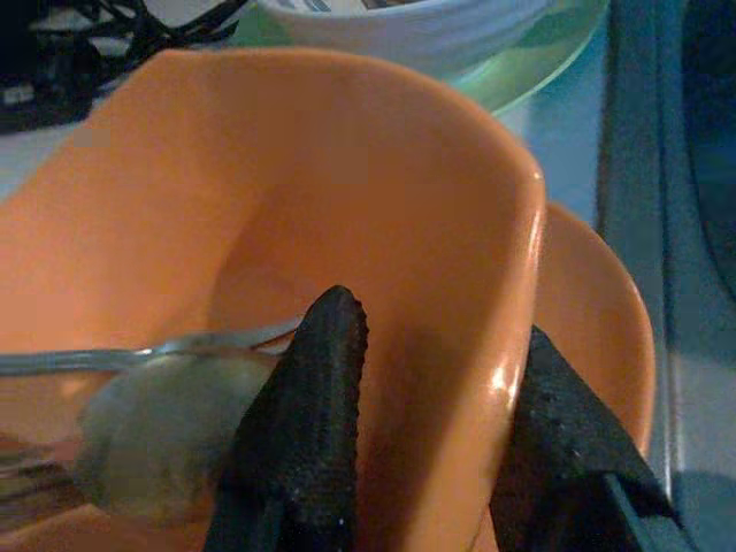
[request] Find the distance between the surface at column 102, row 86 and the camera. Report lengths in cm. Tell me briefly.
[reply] Approximately 32.9 cm.
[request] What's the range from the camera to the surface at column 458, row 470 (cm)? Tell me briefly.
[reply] Roughly 6.3 cm.
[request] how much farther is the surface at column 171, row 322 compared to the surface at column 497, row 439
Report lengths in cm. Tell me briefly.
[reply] Close to 9.7 cm.
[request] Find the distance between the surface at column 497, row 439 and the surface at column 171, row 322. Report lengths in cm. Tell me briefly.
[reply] Looks like 13.0 cm.
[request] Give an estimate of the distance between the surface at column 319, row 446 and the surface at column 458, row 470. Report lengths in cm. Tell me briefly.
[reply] The distance is about 1.9 cm.
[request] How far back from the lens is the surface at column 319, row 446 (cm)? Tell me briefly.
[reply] Close to 6.0 cm.
